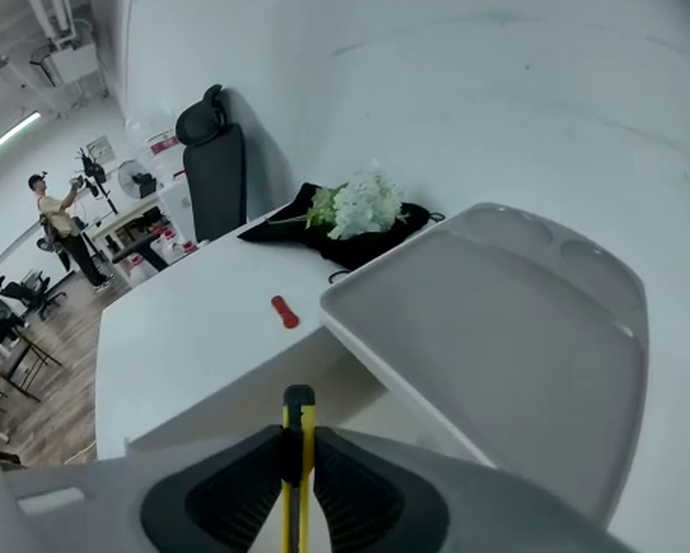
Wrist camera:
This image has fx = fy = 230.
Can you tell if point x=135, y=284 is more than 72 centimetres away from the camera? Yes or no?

yes

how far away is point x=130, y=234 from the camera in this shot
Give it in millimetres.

approximately 2776 millimetres

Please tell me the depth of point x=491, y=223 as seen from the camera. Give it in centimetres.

approximately 22.8 centimetres

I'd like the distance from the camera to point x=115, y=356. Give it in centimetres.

approximately 21.2 centimetres

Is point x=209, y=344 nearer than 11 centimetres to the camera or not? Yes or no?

no

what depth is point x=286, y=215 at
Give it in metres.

approximately 0.511 metres

